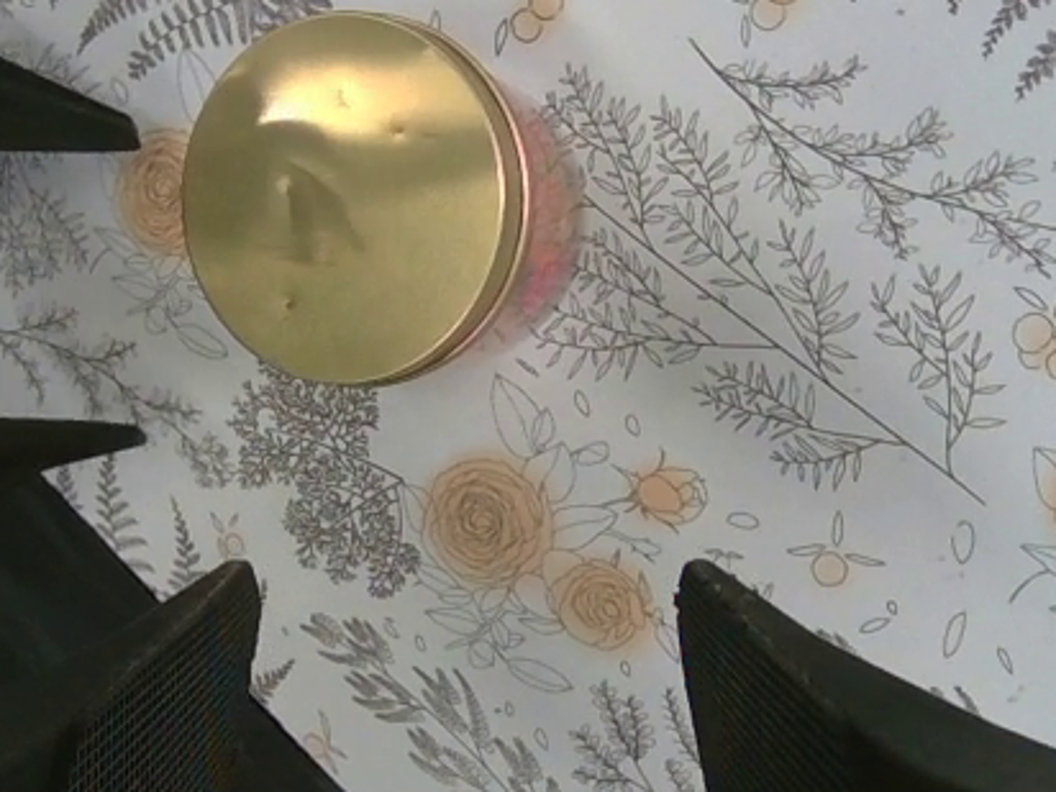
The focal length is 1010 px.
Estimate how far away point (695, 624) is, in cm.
13.8
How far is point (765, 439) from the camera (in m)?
0.268
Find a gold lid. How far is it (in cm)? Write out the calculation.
Position in the image: (352, 170)
Endpoints: (352, 14), (352, 383)
Size in the image = 383 − 14 = 369 px
Real size ≈ 8.0 cm
Distance from the camera = focal length × real size / size in the image = 1010 × 8.0 / 369 = 21.9 cm
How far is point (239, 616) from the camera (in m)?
0.137
